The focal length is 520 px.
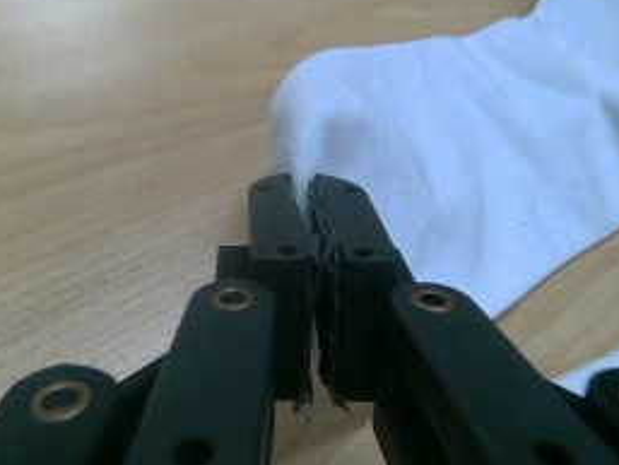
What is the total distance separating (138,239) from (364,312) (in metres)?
0.078

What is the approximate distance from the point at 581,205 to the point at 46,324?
16.6 cm

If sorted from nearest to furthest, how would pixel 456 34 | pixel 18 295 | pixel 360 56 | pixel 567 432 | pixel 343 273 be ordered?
1. pixel 567 432
2. pixel 343 273
3. pixel 18 295
4. pixel 360 56
5. pixel 456 34

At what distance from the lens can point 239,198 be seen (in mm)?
153

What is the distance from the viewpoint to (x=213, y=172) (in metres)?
0.155

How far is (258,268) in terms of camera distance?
0.084 m

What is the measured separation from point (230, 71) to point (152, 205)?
0.060 metres

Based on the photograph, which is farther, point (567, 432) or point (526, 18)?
point (526, 18)

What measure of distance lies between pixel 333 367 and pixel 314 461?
0.045 metres

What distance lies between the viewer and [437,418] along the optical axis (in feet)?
0.209

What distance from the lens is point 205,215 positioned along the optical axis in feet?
0.484

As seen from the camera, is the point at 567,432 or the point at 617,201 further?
the point at 617,201

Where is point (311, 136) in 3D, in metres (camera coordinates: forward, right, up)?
(0.129, 0.000, 0.024)

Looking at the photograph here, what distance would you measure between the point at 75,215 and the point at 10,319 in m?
0.032

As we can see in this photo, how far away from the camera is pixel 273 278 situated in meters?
0.084

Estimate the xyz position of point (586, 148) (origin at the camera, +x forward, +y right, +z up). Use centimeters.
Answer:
(19.0, 9.6, 2.9)

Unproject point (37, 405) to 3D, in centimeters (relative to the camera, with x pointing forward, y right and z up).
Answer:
(5.7, -3.1, -2.0)

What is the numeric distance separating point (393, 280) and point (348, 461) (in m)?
0.061

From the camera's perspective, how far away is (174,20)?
0.184m

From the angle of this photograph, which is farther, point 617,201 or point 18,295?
point 617,201

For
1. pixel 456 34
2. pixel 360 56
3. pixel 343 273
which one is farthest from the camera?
pixel 456 34

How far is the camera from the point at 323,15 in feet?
0.668

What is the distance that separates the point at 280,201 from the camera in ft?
0.341
